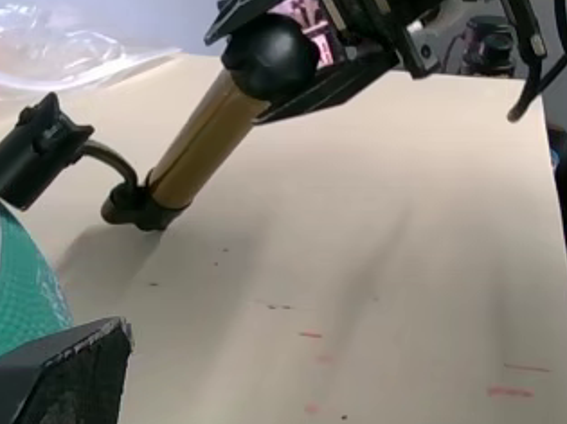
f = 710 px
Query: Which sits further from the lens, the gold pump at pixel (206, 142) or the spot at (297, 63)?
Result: The gold pump at pixel (206, 142).
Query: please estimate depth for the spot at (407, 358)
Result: 32.8 cm.
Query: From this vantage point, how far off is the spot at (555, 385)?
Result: 31.1 cm.
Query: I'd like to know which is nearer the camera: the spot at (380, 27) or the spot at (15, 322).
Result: The spot at (15, 322).
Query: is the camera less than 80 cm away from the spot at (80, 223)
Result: Yes.
